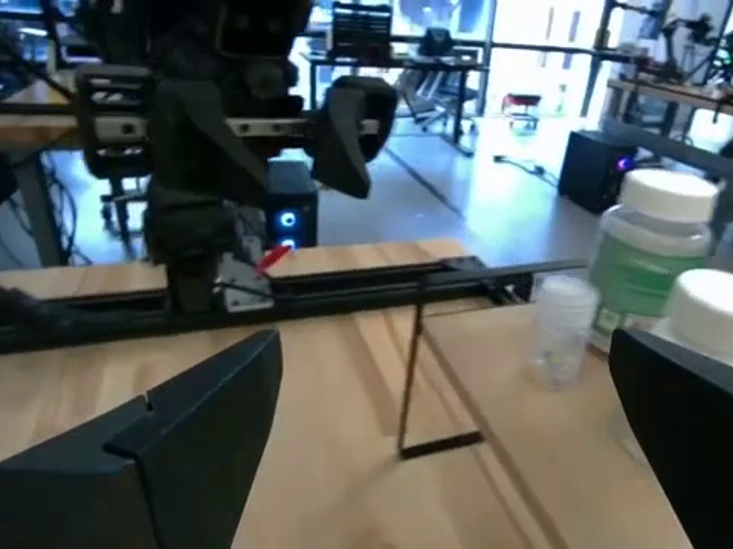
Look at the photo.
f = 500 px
[INFO] finger-to-white cap at (669, 195) gap (millimetres): 219
